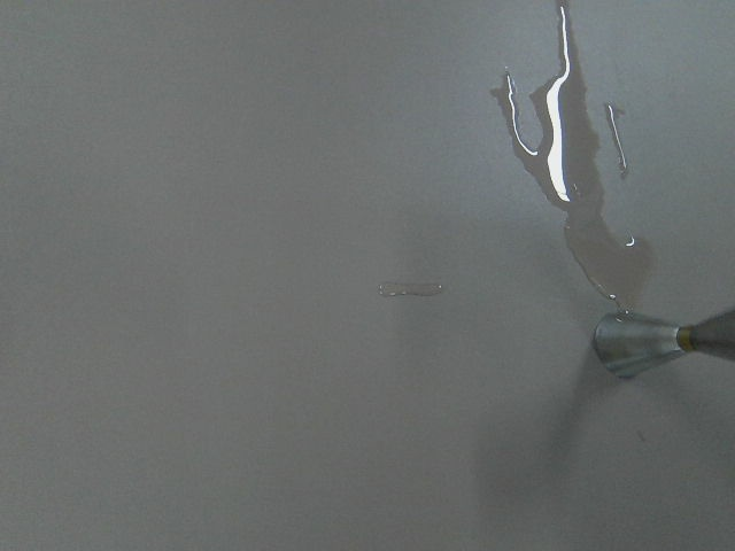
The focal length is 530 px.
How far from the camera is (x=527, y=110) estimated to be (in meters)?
0.344

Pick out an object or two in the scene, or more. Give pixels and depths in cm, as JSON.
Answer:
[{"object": "puddle", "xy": [563, 138], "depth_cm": 34.6}, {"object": "jigger", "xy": [642, 342], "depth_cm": 31.6}]

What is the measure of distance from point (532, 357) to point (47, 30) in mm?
322

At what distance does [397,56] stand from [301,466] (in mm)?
245

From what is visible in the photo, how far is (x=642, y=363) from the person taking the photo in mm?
319

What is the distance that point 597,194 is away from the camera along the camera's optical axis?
0.344m

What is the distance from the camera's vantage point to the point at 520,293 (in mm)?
318

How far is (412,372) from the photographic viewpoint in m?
0.294

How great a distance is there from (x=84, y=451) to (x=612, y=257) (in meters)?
0.316

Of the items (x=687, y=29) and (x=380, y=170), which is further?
(x=687, y=29)

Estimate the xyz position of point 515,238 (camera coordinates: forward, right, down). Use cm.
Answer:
(32.4, 8.9, -2.5)

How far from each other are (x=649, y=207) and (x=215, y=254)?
0.277 m

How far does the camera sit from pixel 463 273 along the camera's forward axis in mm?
312

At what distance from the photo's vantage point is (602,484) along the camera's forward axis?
30.8cm

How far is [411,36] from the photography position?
334 millimetres

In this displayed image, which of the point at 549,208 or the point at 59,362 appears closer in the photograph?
the point at 59,362

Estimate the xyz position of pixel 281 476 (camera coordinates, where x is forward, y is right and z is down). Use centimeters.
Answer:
(26.8, -4.3, 10.0)

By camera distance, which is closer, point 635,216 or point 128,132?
point 128,132
